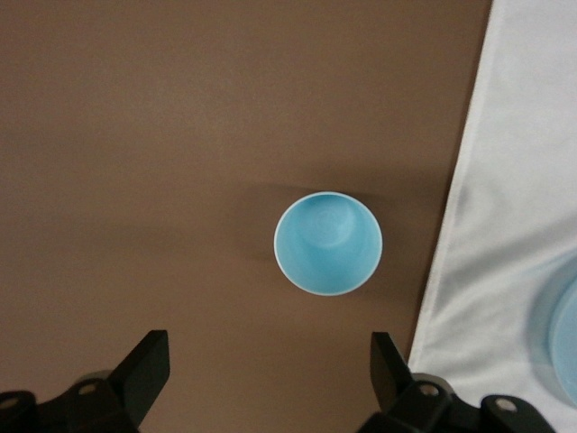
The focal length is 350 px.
Can you see whether pixel column 46, row 344 or pixel column 555, row 67 is farther from the camera? Answer: Pixel column 46, row 344
how far away is pixel column 437, row 406 from pixel column 116, row 107 Answer: 34.7 centimetres
Report the depth value at pixel column 116, row 107. Answer: 32.7 centimetres
If I'm looking through this camera, how far away is pixel column 167, row 98? Answer: 32.2 centimetres
I need to know which is nearer the camera, pixel column 392, row 221 or pixel column 437, row 406. Answer: Pixel column 437, row 406
